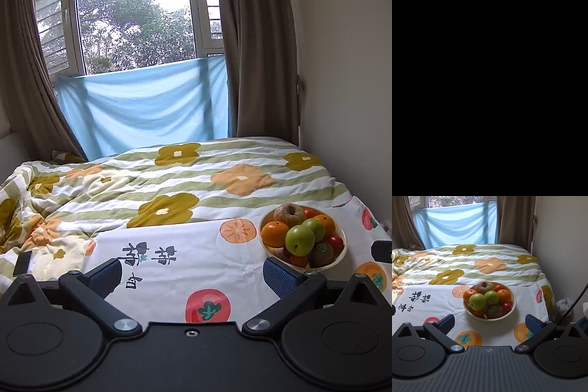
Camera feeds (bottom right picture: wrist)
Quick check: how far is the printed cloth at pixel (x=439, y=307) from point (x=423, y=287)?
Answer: 184 mm
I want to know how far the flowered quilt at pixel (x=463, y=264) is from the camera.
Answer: 1016 mm
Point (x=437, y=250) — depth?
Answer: 1251 mm
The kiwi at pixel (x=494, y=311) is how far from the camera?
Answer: 370 mm
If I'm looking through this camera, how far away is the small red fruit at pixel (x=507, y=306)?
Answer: 388 mm
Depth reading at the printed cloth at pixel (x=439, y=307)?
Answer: 425 mm
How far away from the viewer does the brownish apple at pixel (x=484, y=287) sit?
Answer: 424 mm
